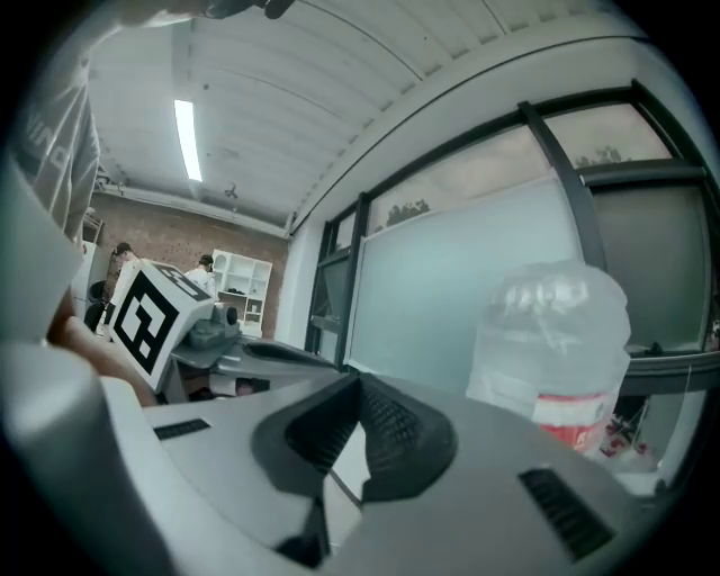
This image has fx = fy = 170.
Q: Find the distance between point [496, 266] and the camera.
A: About 0.725 metres.
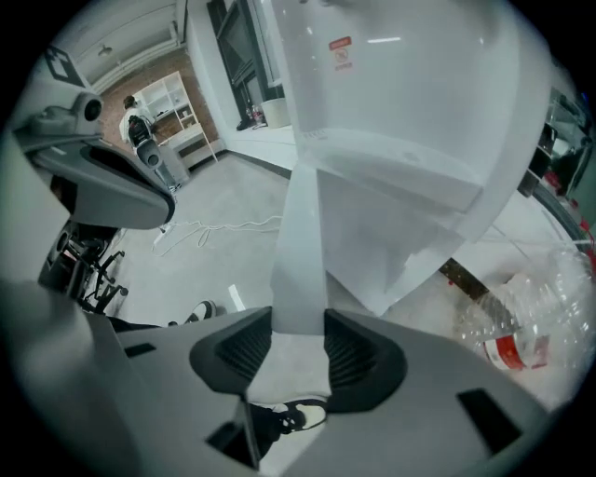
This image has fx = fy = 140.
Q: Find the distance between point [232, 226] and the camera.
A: About 0.810 metres.
